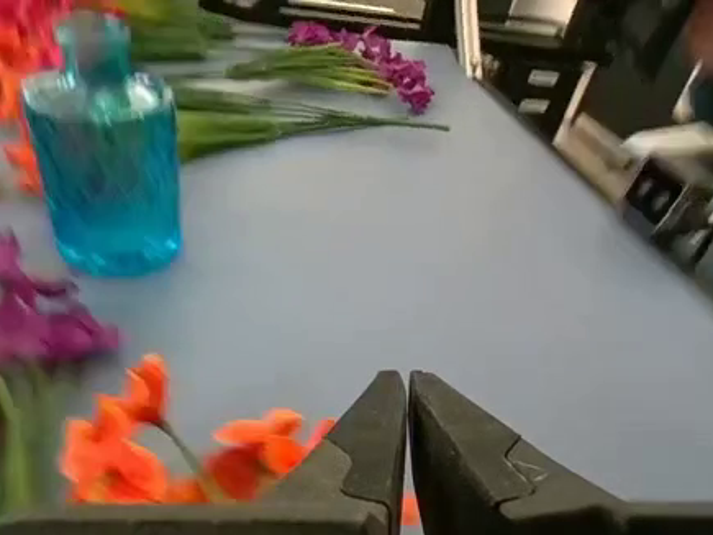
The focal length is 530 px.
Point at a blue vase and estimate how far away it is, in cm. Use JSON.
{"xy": [97, 105], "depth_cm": 21.9}
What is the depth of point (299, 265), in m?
0.298
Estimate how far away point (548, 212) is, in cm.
39.6
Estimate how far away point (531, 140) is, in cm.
49.8
